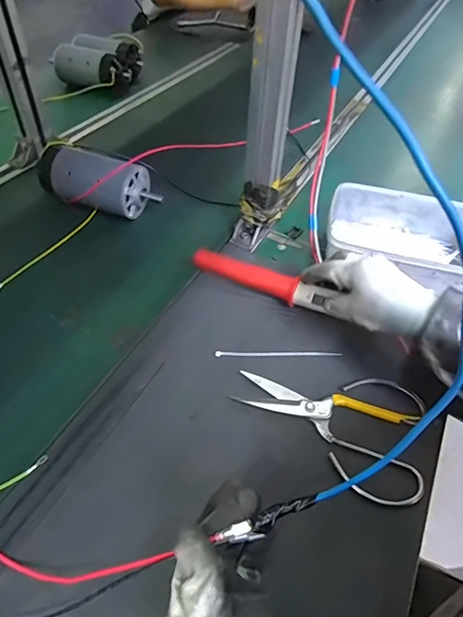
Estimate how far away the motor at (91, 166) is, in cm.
66.7
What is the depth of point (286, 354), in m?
0.502
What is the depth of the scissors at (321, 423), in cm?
44.4
